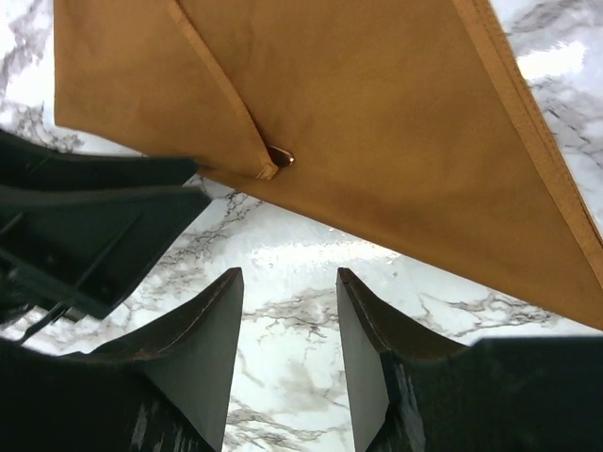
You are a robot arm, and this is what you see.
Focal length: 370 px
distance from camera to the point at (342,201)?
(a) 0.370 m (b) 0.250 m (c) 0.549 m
(b)
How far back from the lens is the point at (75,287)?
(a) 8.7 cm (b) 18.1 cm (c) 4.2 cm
(b)
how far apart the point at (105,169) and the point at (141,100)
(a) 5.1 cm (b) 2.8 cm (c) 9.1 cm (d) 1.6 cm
(c)
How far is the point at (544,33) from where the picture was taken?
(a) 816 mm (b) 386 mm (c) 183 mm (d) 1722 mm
(c)
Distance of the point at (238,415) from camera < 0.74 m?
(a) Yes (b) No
(a)
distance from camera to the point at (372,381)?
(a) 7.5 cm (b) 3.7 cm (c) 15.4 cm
(a)
